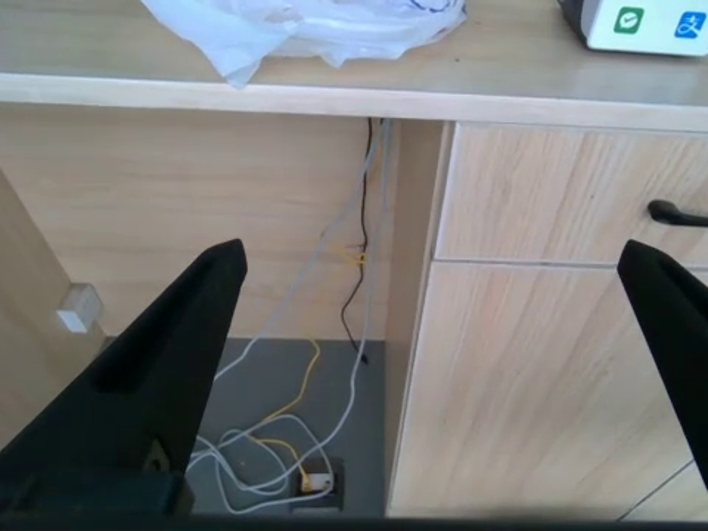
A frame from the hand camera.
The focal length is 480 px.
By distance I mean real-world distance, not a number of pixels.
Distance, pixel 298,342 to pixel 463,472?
670 mm

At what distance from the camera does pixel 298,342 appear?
1339 mm

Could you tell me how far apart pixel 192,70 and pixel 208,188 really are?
697 mm

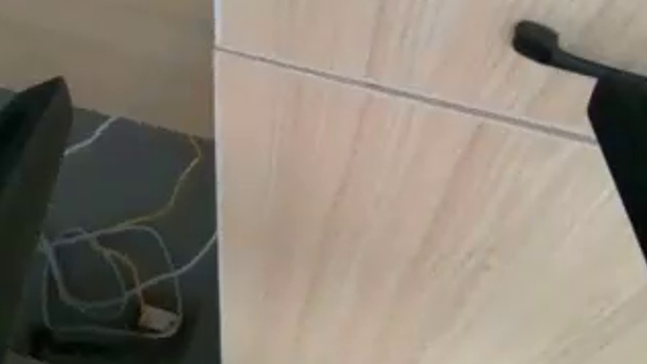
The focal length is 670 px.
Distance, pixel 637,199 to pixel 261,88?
339 mm

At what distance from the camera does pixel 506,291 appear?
641 mm

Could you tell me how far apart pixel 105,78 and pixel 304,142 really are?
985 mm

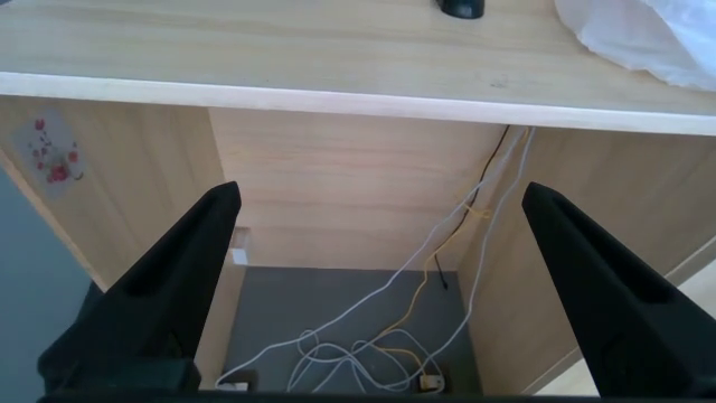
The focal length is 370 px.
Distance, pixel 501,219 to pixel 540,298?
246 mm

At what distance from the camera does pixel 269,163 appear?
972 mm

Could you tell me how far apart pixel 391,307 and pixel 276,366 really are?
394 mm

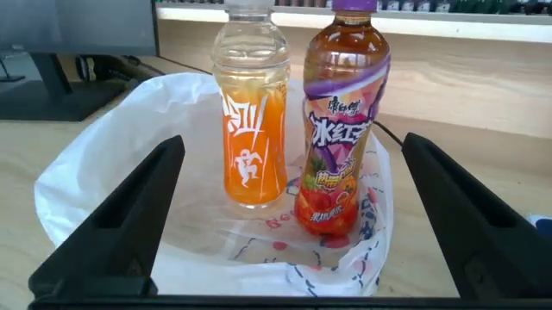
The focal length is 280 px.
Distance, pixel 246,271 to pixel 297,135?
196 mm

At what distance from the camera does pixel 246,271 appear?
223 mm

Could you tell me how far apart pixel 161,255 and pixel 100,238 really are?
152 mm

